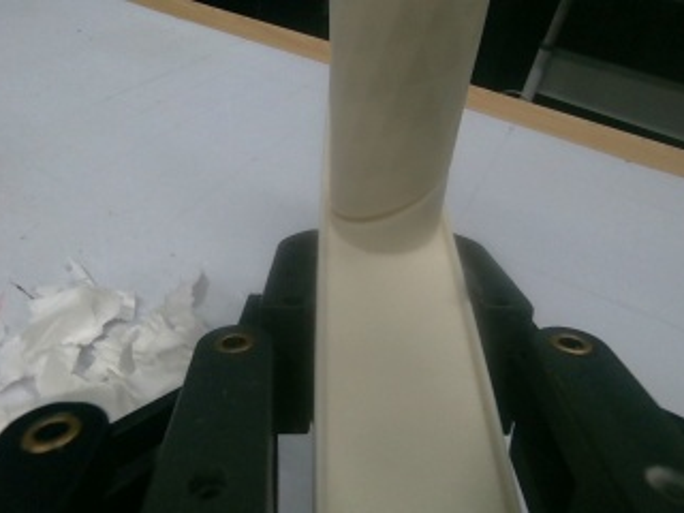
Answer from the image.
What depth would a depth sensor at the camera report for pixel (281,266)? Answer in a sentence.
It's 92 mm away.
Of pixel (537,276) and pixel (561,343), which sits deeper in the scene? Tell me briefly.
Pixel (537,276).
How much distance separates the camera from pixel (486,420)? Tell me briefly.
Maybe 69 mm.
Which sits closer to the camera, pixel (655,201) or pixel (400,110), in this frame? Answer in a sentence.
Pretty sure it's pixel (400,110).
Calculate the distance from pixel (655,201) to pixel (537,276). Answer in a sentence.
It's about 120 mm.
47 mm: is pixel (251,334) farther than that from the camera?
Yes
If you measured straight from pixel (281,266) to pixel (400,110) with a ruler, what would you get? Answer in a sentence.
It comes to 37 mm.
